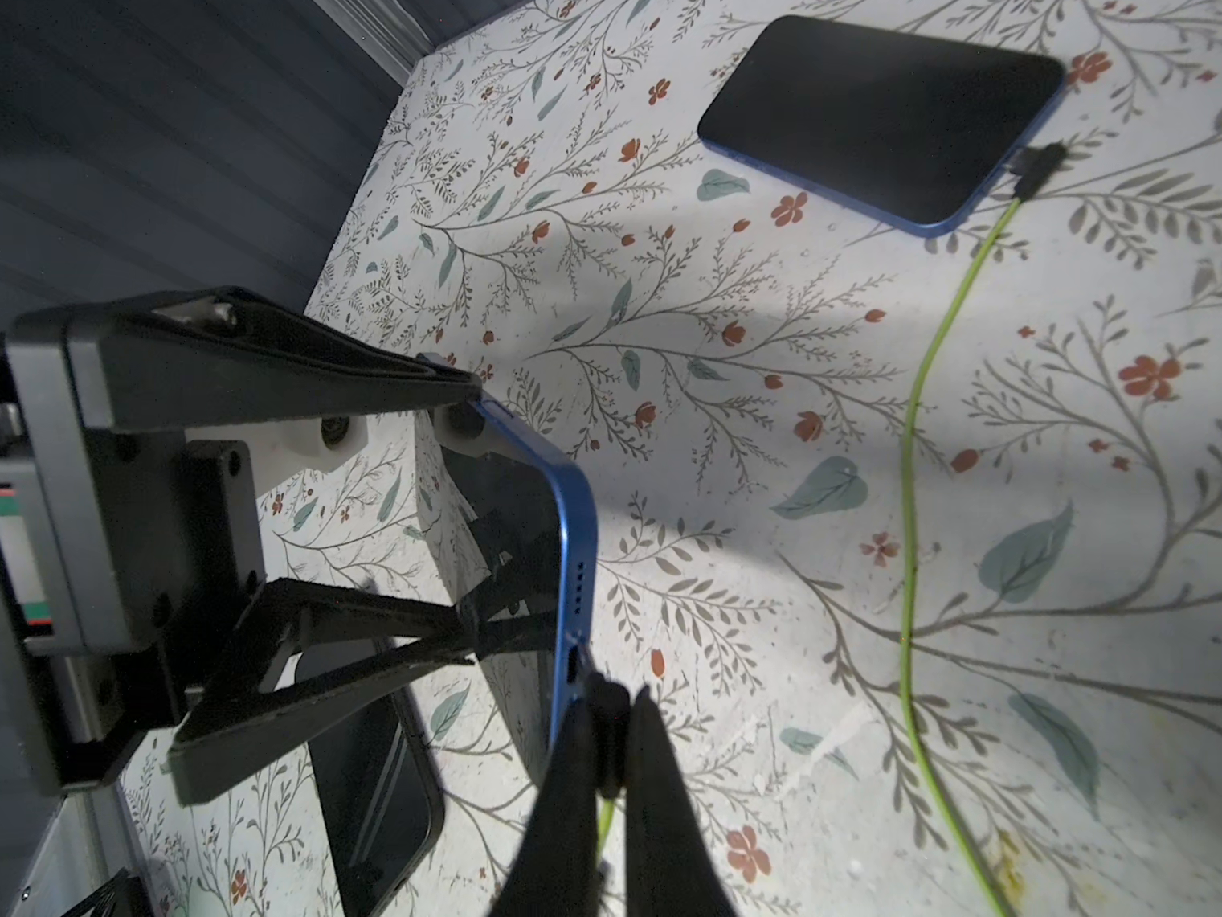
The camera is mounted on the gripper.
**The black phone seen at (880,118) is how far from the camera?
[a] 0.50 meters
[b] 0.05 meters
[c] 0.10 meters
[d] 0.23 meters**
d

**how wide the black phone seen at (880,118) is?
[a] 0.17 meters
[b] 0.11 meters
[c] 0.08 meters
[d] 0.05 meters**
c

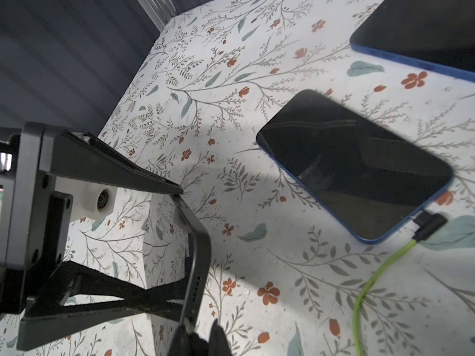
**The black phone seen at (371,176) is how far from the camera?
[a] 0.19 meters
[b] 0.10 meters**
a

